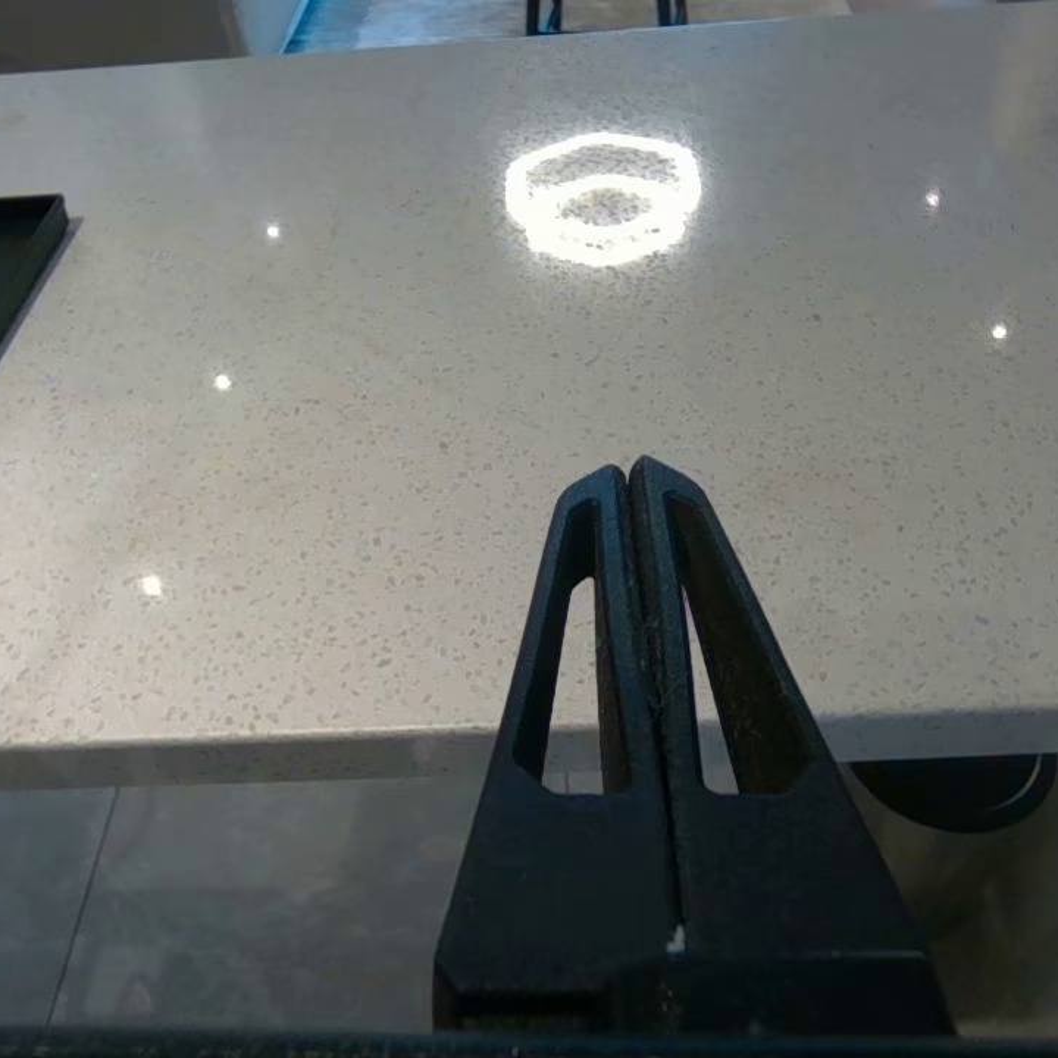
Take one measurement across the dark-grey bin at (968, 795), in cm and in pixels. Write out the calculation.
True size ≈ 16.1 cm
Edge pixels: (876, 799), (1049, 792)
Size in the image = √((1049 − 876)² + (799 − 792)²) = 173 px
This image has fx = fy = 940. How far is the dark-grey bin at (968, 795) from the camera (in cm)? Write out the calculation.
Depth = focal length × true size ÷ size in the image = 940 × 16.1 ÷ 173 = 87.5 cm
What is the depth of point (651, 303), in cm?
48.8
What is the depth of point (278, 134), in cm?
63.1
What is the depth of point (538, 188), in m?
0.566
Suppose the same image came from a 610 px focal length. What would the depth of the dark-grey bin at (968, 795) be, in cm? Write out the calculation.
Depth = focal length × true size ÷ size in the image = 610 × 16.1 ÷ 173 = 56.8 cm
